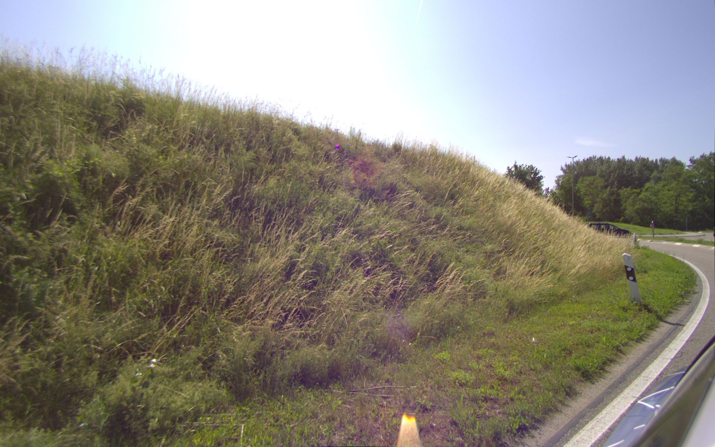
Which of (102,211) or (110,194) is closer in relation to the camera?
(102,211)

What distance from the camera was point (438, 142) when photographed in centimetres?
1877

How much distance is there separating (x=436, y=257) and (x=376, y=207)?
199 cm

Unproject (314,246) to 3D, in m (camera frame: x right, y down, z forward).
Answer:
(-0.65, 0.43, 6.25)

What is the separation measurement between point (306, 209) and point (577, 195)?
70.3 meters

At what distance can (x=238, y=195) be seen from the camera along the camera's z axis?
22.7 ft

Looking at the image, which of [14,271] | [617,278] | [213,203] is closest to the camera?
[14,271]

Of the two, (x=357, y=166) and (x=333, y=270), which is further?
(x=357, y=166)

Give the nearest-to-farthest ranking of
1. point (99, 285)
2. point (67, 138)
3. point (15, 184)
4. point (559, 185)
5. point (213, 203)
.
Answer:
point (99, 285) → point (15, 184) → point (67, 138) → point (213, 203) → point (559, 185)

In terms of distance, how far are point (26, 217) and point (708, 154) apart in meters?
96.2

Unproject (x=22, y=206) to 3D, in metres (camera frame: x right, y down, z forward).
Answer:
(-3.95, -0.14, 4.42)

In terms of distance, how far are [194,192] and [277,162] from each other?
2268 mm

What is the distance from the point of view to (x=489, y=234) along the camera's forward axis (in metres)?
10.6

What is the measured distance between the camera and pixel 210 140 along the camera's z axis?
28.5 feet

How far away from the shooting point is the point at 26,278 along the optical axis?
360cm

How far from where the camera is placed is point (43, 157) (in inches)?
215

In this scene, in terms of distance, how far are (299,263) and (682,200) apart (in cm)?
9118

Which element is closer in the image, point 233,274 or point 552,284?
point 233,274

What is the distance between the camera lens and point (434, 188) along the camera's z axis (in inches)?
475

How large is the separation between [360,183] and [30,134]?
6796 millimetres

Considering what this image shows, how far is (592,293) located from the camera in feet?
27.4

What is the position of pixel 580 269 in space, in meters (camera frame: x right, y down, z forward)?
(6.16, 1.30, 10.00)

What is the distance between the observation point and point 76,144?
5501mm
